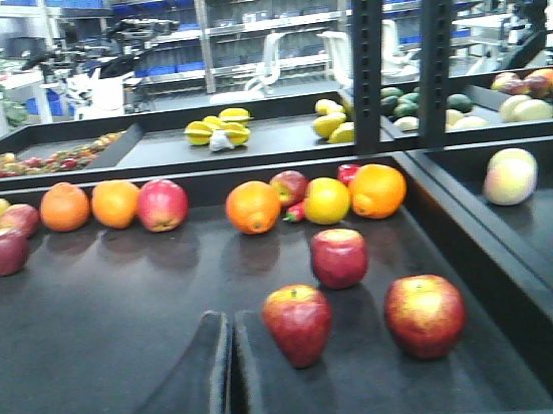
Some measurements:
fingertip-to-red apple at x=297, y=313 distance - 38.0 centimetres
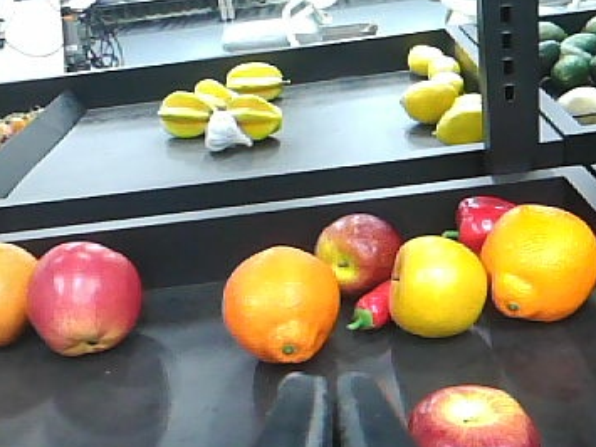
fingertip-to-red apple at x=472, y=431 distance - 34.5 centimetres
